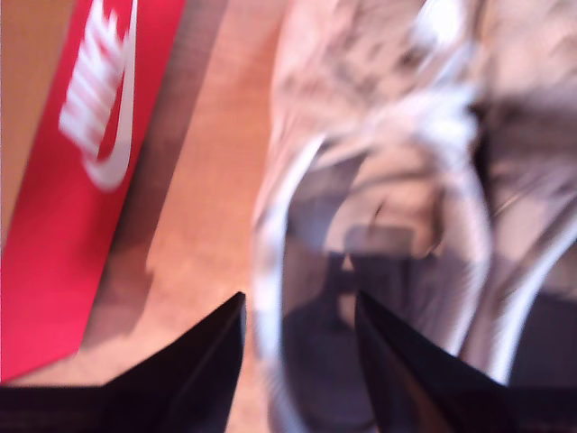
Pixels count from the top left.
Could you estimate how far pixel (265, 81) is from the camera?
9.7 in
Could you estimate how far pixel (255, 96) is from the camera?
9.7 in
Could you estimate how far pixel (161, 91) is from the camera?
10.2 in
Could you estimate how far pixel (389, 386) is from the camera?
3.9 in
Could you estimate how far pixel (167, 254) is from the camera?
9.8 in
Could you estimate how far pixel (79, 66) is from the camera?
7.4 in
Tell me the distance between the camera and pixel (247, 138).
9.7 in
